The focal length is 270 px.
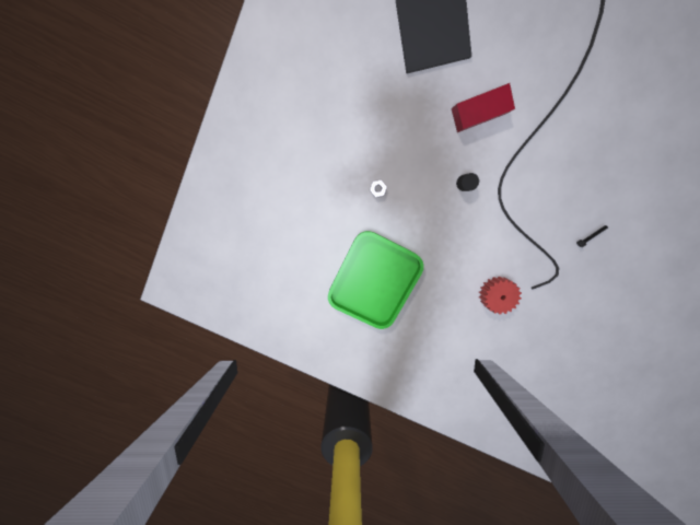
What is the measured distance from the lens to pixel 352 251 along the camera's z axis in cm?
39.3

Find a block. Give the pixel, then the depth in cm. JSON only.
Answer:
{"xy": [482, 107], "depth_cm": 34.5}

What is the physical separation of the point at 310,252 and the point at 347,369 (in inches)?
8.17

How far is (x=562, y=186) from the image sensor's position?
1.267ft

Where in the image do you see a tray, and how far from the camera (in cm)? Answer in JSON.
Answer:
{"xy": [375, 280], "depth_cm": 41.7}

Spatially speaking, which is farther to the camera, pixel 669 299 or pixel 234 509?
pixel 234 509

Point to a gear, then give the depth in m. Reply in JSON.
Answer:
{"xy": [500, 294], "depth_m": 0.402}

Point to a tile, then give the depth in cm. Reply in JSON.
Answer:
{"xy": [433, 33], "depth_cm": 34.1}

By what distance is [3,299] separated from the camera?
3.645 ft

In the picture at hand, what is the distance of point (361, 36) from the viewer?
1.139ft

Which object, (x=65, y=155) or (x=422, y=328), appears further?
(x=65, y=155)

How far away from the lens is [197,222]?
40.3cm

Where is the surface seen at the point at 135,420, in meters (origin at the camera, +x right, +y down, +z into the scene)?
(-0.981, 0.721, 1.239)

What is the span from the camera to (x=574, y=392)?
0.462 meters

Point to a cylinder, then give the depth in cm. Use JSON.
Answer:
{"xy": [467, 182], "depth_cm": 36.7}

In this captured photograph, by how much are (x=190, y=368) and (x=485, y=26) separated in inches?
55.67

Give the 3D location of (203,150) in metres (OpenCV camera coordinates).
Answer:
(-0.204, -0.157, 0.380)

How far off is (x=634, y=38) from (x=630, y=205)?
0.211 meters

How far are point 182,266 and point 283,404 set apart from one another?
1.011 metres

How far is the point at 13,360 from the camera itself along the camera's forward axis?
117.5 centimetres

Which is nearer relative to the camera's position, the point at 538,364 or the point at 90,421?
the point at 538,364

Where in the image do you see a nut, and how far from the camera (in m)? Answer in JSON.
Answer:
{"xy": [382, 185], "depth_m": 0.378}

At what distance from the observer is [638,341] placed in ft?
1.442
